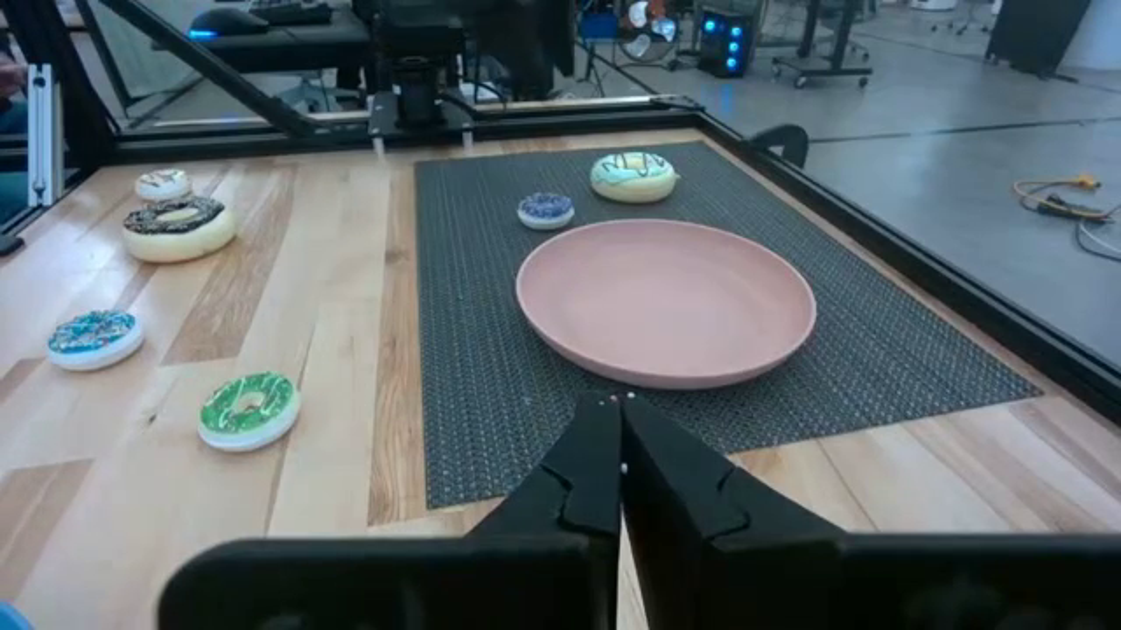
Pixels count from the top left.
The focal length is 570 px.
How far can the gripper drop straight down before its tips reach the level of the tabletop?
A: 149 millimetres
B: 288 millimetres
A
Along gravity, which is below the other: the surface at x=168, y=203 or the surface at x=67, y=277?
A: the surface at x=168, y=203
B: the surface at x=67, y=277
B
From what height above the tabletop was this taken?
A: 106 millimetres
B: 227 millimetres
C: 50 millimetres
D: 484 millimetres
B
